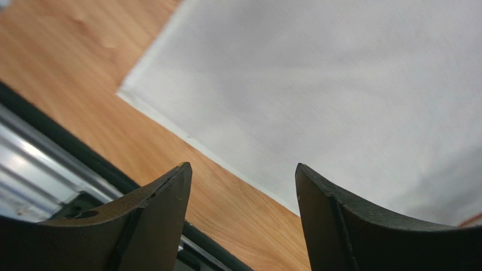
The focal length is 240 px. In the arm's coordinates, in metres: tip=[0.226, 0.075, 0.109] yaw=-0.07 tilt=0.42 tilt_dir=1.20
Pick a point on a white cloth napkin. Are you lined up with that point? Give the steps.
White cloth napkin: at (328, 84)
Where the gripper would land: (230, 106)
Offset right in the picture ≈ 0.100 m
Offset up in the picture ≈ 0.020 m
Picture right, in the arm's axes = (cos(yaw), sin(yaw)) = (cos(-0.07), sin(-0.07)) = (0.998, -0.070)
Picture up, in the arm's axes = (-sin(yaw), cos(yaw)) = (0.070, 0.998)
Move = offset right × picture right + offset up × picture up = 0.100 × (0.998, -0.070) + 0.020 × (0.070, 0.998) = (0.101, 0.013) m
Goal = tip + move = (0.226, 0.075) + (0.101, 0.013) = (0.327, 0.088) m
Distance to move = √(0.101² + 0.013²) = 0.102 m
Lined up (within 0.02 m)? 0.102 ≥ 0.02, so no
